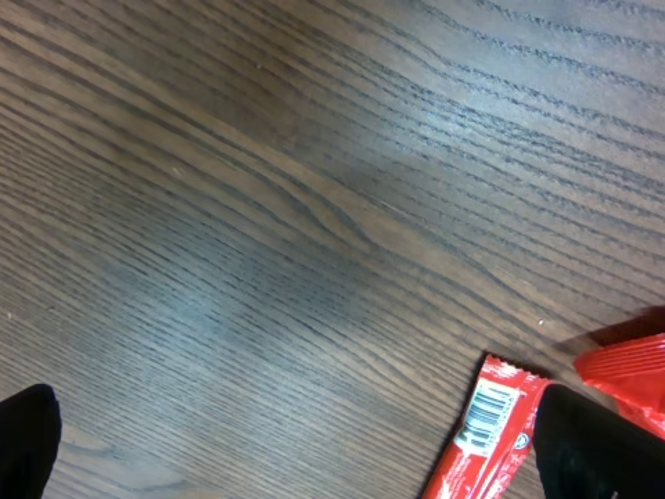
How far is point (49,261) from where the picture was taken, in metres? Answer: about 0.170 m
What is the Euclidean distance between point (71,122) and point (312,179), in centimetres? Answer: about 8.9 cm
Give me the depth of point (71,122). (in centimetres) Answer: about 15.2 cm
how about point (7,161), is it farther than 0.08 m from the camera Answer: yes
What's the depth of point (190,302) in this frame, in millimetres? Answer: about 177 mm
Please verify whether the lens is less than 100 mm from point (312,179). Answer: no
